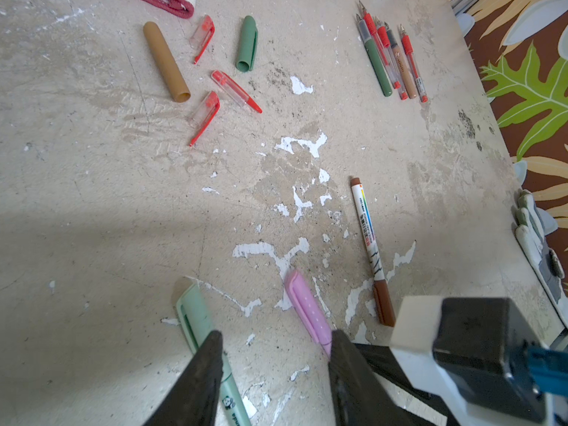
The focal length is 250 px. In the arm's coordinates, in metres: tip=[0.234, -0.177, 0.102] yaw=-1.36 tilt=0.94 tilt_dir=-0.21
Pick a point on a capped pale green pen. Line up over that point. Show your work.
Capped pale green pen: at (197, 320)
Where the gripper would land: (212, 327)
Gap right in the picture ~ -0.013 m
Gap up in the picture ~ 0.005 m
Picture right, in the arm's axes = (cos(yaw), sin(yaw)) = (cos(-1.36), sin(-1.36)) = (0.209, -0.978)
Picture up, in the arm's axes = (-sin(yaw), cos(yaw)) = (0.978, 0.209)
Move = gap right * picture right + gap up * picture up = -0.013 * (0.209, -0.978) + 0.005 * (0.978, 0.209) = (0.002, 0.014) m
New position = tip + move = (0.234, -0.177) + (0.002, 0.014) = (0.236, -0.163) m
Length of the move = sqrt(0.002**2 + 0.014**2) = 0.014 m
Lined up before the move (within 0.02 m)? 0.014 < 0.02, so yes
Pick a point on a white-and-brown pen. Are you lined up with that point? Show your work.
White-and-brown pen: at (367, 231)
Where the gripper would land: (212, 327)
Gap right in the picture ~ 0.149 m
Gap up in the picture ~ 0.079 m
Picture right, in the arm's axes = (cos(yaw), sin(yaw)) = (cos(-1.36), sin(-1.36)) = (0.209, -0.978)
Picture up, in the arm's axes = (-sin(yaw), cos(yaw)) = (0.978, 0.209)
Move = gap right * picture right + gap up * picture up = 0.149 * (0.209, -0.978) + 0.079 * (0.978, 0.209) = (0.108, -0.129) m
New position = tip + move = (0.234, -0.177) + (0.108, -0.129) = (0.342, -0.306) m
Length of the move = sqrt(0.108**2 + (-0.129)**2) = 0.168 m
Lined up (within 0.02 m)? 0.168 >= 0.02, so no
